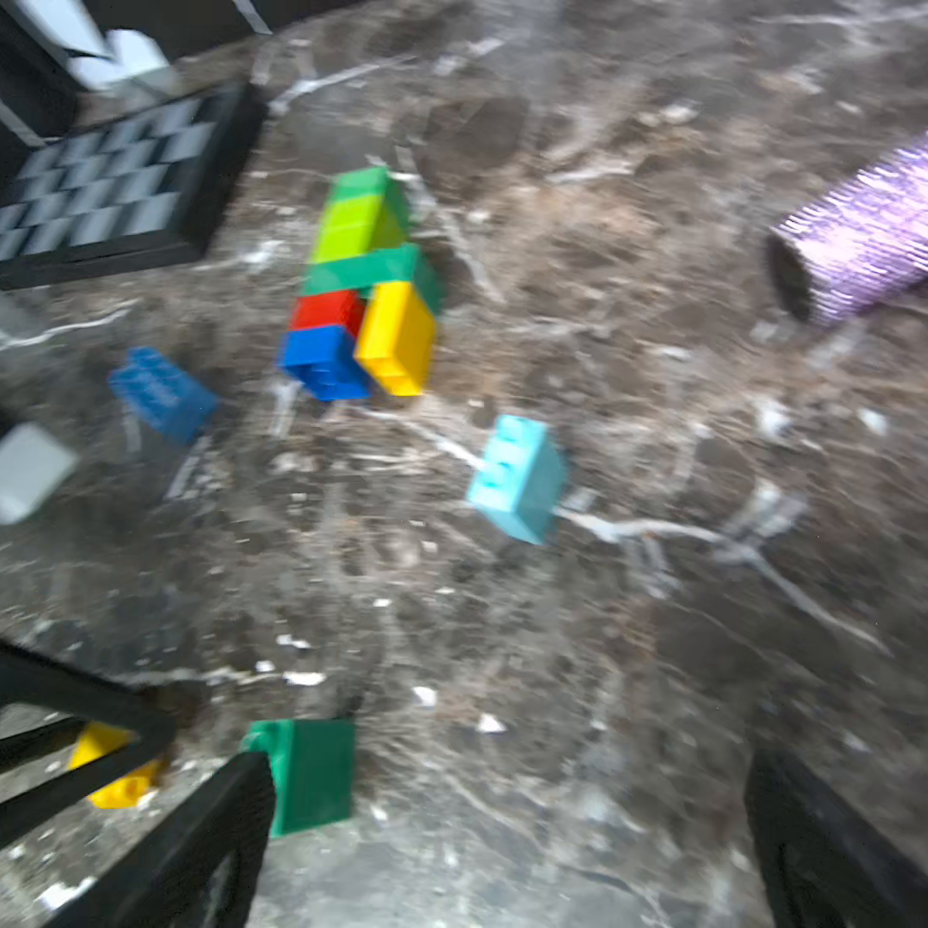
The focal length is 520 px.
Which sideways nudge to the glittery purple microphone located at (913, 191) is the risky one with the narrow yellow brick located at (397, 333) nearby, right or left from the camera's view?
Left
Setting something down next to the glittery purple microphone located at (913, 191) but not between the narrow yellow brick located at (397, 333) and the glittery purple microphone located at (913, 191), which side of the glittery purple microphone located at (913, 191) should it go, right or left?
Right
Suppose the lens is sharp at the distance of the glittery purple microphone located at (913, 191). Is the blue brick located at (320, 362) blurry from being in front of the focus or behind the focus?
Behind the focus
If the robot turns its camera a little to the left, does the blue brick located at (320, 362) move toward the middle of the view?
Yes
